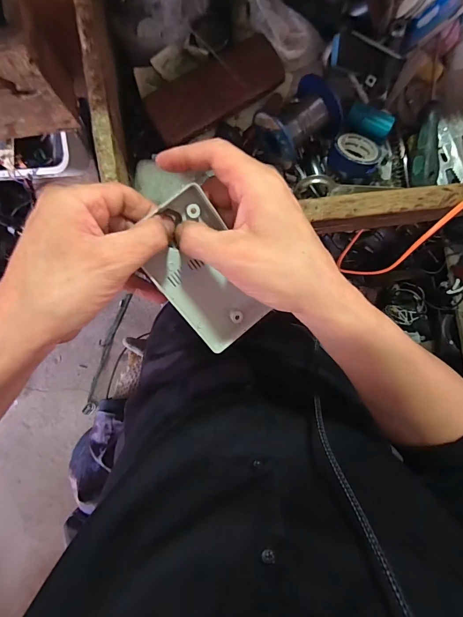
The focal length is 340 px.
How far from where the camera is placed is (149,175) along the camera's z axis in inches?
13.14

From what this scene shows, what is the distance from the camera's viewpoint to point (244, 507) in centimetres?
24.9

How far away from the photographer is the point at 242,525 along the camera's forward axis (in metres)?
0.234

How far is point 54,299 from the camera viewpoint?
18.9 centimetres

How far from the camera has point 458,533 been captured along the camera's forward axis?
23.3 cm

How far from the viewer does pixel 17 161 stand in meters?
0.674

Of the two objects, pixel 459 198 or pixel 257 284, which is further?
pixel 459 198

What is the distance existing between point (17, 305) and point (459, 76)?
47.8 cm

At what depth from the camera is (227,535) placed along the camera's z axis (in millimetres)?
228

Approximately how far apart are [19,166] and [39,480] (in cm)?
83.3

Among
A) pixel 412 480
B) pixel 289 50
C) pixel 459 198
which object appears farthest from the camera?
pixel 289 50

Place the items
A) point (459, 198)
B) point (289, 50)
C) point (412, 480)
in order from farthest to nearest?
1. point (289, 50)
2. point (459, 198)
3. point (412, 480)

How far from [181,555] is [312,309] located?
174mm

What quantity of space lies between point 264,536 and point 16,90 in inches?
16.15

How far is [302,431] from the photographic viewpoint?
32.9cm

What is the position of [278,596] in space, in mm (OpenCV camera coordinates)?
(26, 160, 192)

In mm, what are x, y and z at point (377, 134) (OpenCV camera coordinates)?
(156, -186, 368)

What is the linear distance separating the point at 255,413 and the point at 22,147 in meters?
0.688

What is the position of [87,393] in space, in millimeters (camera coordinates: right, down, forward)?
(-423, 250, 1009)

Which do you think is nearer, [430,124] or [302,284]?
[302,284]

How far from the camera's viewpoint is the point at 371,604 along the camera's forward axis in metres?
0.186

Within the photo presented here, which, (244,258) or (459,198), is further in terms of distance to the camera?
(459,198)

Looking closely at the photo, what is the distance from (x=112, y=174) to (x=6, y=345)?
0.544 ft
